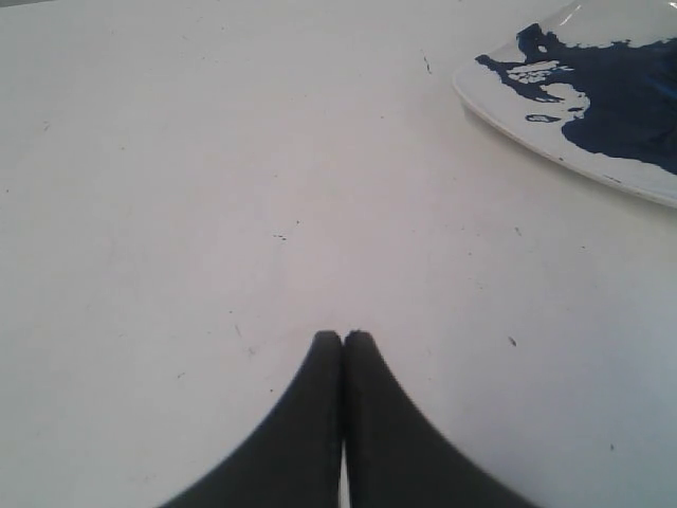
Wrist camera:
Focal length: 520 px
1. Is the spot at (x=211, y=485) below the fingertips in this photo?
yes
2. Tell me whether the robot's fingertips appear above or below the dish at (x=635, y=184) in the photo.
below
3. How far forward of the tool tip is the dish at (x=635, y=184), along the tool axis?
0.188 m
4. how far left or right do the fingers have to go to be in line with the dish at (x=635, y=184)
0.168 m right
